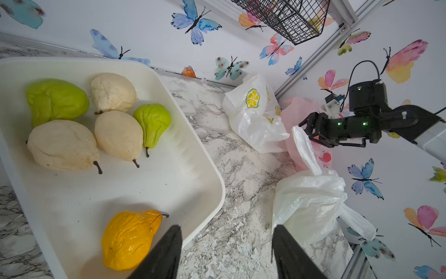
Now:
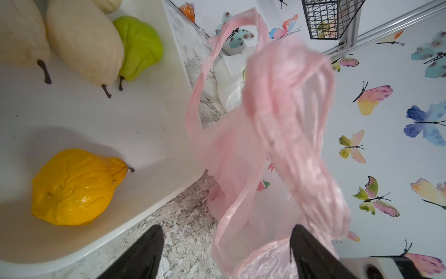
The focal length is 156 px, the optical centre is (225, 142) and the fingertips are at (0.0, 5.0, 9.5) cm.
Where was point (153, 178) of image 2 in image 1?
[184, 218]
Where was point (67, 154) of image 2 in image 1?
[117, 217]
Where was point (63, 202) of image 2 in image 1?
[117, 253]
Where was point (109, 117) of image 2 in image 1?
[142, 180]
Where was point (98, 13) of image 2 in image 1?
[120, 116]
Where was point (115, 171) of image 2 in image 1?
[151, 221]
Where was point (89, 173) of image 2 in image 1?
[130, 228]
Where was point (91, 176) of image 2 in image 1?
[133, 229]
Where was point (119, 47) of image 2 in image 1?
[138, 130]
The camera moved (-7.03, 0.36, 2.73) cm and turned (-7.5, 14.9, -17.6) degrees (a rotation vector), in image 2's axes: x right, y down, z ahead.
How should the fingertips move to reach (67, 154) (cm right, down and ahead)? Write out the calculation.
Match in image 1: (117, 217)
Lens distortion: small
With the camera's turn undone = (117, 217) rotated by (7.5, -14.9, 17.6) degrees = (29, 160)
Disparity in x = 29 - 67 = -38 px
Pixels from centre = 29 - 225 = -196 px
Depth = (focal length * move right - pixels from centre * move ahead) / disparity = (156 * (-7.03) - (-196) * 2.73) / (-38) = (-1096.68 - (-535.08)) / (-38) = -561.6 / (-38) = 14.8 cm
Right of the camera = (x - centre x) * depth / focal length = (67 - 225) * 14.8 / 156 = -15.0 cm
Down from the camera = (y - centre y) * depth / focal length = (154 - 142) * 14.8 / 156 = 1.1 cm
From the fingertips = (right, down, depth) - fingertips = (-15.0, 1.1, 14.8) - (0.0, 5.0, 9.5) = (-15.0, -3.9, 5.3) cm
Between the fingers? no
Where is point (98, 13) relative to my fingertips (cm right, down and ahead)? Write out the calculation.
Match in image 1: (120, 116)
Lens distortion: small
With the camera's turn undone = (120, 116) rotated by (7.5, -14.9, 17.6) degrees = (61, 37)
Disparity in x = 61 - 98 = -37 px
Pixels from centre = 61 - 225 = -164 px
Depth = (focal length * move right - pixels from centre * move ahead) / disparity = (156 * (-7.03) - (-164) * 2.73) / (-37) = (-1096.68 - (-447.72)) / (-37) = -648.96 / (-37) = 17.5 cm
Right of the camera: about -14.2 cm
Down from the camera: about -13.5 cm
From the fingertips = (right, down, depth) - fingertips = (-14.2, -13.5, 17.5) - (0.0, 5.0, 9.5) = (-14.2, -18.5, 8.0) cm
Between the fingers? no
